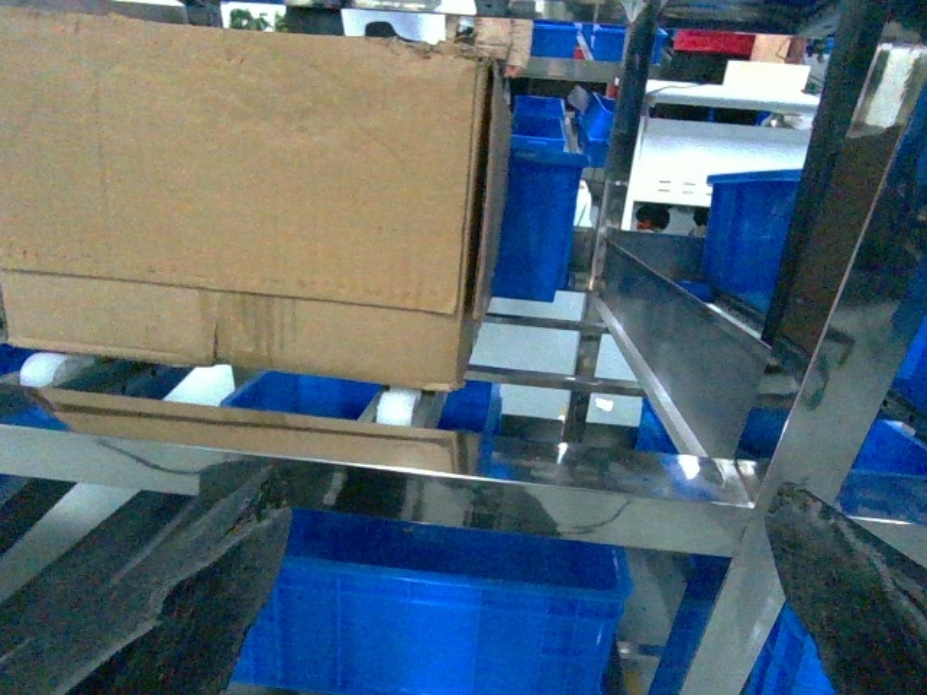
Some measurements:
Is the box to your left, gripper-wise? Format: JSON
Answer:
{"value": true}
